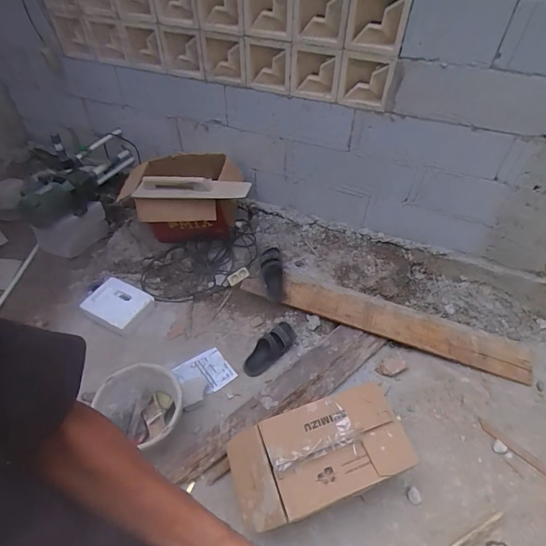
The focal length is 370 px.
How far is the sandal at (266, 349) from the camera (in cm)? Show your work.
Opposite edges: (243, 371), (292, 328)
Actual size: about 27.2 cm
Size in the image = sqrt((292 - 243)^2 + (371 - 328)^2) = 65 px
Depth = focal length * actual size / size in the image = 370 * 27.2 / 65 = 154.8 cm
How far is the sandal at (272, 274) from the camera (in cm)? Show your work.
Opposite edges: (270, 247), (276, 302)
Actual size: about 24.9 cm
Size in the image = sqrt((276 - 270)^2 + (302 - 247)^2) = 55 px
Depth = focal length * actual size / size in the image = 370 * 24.9 / 55 = 167.5 cm
